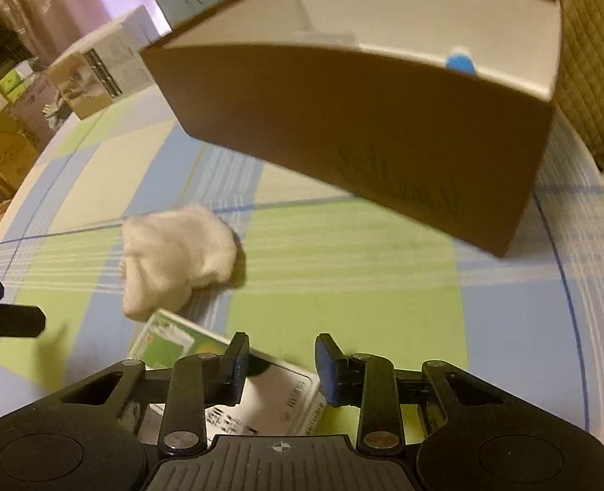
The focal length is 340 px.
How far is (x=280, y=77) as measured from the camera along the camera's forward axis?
0.193 metres

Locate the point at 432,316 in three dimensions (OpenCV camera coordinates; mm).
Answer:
(76, 40, 185)

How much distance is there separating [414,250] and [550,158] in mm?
159

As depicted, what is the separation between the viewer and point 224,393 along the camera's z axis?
0.093 m

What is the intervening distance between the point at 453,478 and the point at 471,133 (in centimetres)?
14.2

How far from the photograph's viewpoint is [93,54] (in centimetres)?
42.6

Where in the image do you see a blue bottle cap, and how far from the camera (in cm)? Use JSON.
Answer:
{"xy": [459, 60], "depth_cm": 28.4}

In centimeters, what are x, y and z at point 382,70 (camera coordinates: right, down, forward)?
(3.9, -8.3, 14.4)

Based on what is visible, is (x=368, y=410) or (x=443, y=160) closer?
(x=368, y=410)

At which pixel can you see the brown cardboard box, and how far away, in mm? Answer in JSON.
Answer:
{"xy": [373, 136], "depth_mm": 187}

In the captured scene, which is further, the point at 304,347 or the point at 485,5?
the point at 485,5

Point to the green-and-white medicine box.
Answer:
(190, 347)

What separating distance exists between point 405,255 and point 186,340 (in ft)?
0.470

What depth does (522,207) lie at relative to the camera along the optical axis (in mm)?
150

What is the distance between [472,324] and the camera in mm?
175

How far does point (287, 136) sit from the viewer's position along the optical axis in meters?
0.243

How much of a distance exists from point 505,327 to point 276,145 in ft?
0.686

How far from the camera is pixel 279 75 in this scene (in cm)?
19.2

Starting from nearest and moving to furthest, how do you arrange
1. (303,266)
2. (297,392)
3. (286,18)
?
1. (297,392)
2. (303,266)
3. (286,18)

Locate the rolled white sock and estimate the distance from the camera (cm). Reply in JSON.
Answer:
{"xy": [172, 263], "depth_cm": 20.2}

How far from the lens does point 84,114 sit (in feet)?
1.690
